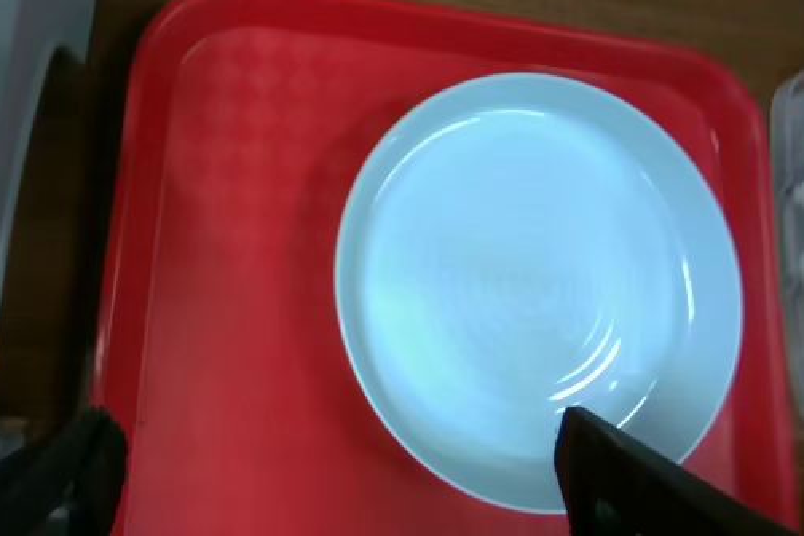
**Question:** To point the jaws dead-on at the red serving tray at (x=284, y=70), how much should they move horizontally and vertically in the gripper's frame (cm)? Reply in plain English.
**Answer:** Aligning the claw with the red serving tray at (x=284, y=70) in gripper coordinates takes 2.5 centimeters to the left and 4.2 centimeters up.

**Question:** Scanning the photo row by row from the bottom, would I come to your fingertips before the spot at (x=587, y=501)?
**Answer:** No.

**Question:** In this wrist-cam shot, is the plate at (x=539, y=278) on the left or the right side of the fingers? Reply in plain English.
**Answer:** Relative to my fingers, the plate at (x=539, y=278) is on my right.

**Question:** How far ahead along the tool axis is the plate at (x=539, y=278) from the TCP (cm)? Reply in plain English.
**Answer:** Only counting the approach direction, the plate at (x=539, y=278) is forward of the fingertip plane by 14.0 centimeters.

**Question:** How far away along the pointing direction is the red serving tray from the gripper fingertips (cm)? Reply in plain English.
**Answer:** The remaining forward travel before the fingers are even with the red serving tray is 17.6 centimeters.

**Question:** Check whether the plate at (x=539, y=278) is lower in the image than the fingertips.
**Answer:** No.

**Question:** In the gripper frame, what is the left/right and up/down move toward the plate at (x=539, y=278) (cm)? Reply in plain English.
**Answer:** The in-plane displacement from the gripper axis to the plate at (x=539, y=278) amounts to 9.3 centimeters to the right and 4.6 centimeters down.

